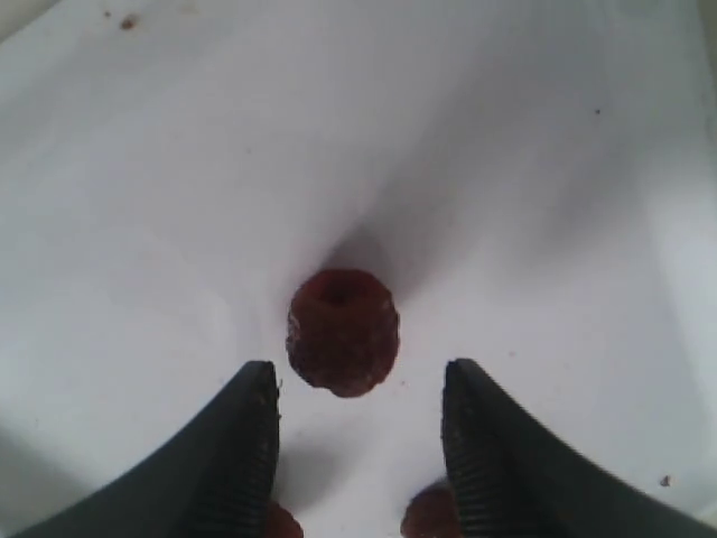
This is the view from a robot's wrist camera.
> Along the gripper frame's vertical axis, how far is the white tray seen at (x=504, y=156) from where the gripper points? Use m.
It's 0.05 metres up.
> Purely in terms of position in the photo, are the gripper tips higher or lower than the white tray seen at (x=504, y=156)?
In the photo, the gripper tips appear lower than the white tray seen at (x=504, y=156).
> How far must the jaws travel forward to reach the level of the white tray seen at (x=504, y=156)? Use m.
0.03 metres forward.
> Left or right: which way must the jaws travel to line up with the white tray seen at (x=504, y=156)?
For the white tray seen at (x=504, y=156), it's right.
